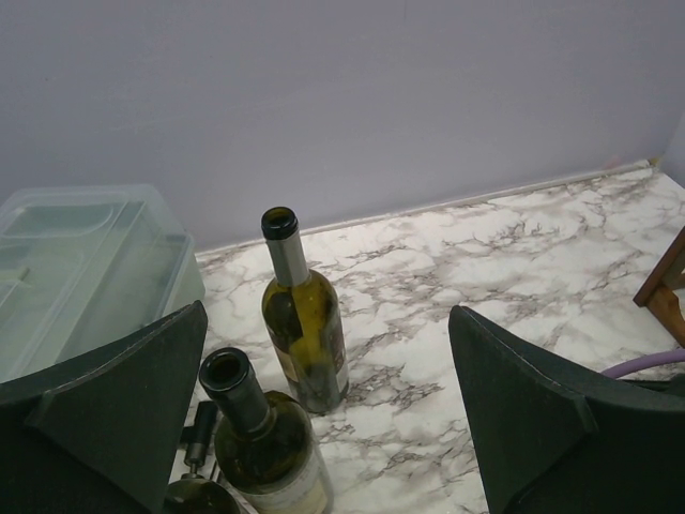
Question: Which one is more in the foreground, pixel (659, 205) or pixel (219, 449)?
Answer: pixel (219, 449)

Question: Guess how far pixel (506, 407) is from the lens. Give it in metres.
Answer: 0.10 m

Question: Find the distance between pixel (333, 372) and the camera. Give it in metres.
Answer: 0.45 m

Question: From where this photo was taken, how far away is pixel (146, 107)? Give it in metres.
Answer: 0.55 m

Question: What is the depth value of pixel (40, 322)? Give it in metres.
Answer: 0.38 m

Question: Camera distance of pixel (371, 194)? Give it in metres.
Answer: 0.73 m

Question: I'd like to know the distance between pixel (333, 372) and pixel (146, 107). Give it in metres.
Answer: 0.42 m

Question: Judging from the image, how far is pixel (659, 205) from pixel (219, 449)? Give it in metres.
Answer: 0.80 m

